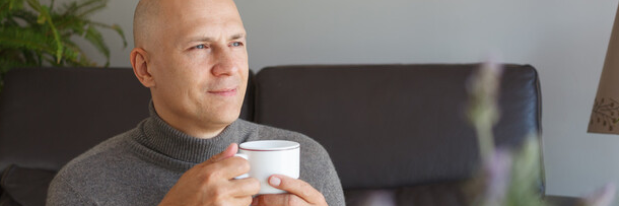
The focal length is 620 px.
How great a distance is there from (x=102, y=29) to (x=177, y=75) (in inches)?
63.1

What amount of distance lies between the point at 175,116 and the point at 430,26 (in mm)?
1360

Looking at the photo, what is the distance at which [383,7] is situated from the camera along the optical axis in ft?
7.36

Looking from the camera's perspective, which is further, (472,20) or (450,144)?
(472,20)

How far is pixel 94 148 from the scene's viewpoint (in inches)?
45.1

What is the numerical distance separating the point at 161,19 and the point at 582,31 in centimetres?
157

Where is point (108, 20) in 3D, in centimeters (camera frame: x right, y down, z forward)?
(-79, -32, 244)

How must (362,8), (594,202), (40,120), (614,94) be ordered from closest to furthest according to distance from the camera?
(594,202)
(614,94)
(40,120)
(362,8)

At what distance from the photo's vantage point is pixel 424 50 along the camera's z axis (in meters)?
2.22

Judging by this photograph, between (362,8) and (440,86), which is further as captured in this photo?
(362,8)

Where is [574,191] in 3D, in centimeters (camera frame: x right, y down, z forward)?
(92, 30, 216)

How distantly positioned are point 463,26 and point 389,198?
78 centimetres

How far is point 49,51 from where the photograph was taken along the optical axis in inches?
81.1

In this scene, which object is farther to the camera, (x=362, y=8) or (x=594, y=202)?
(x=362, y=8)

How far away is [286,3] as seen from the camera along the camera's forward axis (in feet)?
7.57

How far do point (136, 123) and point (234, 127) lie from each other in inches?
35.2

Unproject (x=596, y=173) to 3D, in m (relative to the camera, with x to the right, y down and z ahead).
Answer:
(0.97, 0.24, 2.11)

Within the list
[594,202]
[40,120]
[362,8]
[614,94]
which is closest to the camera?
[594,202]

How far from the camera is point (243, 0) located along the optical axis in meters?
2.34

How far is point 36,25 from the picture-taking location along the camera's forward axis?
2.27 metres

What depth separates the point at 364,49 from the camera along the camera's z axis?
2.27 metres

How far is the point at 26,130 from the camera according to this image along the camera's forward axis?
190 cm

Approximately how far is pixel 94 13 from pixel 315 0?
876mm
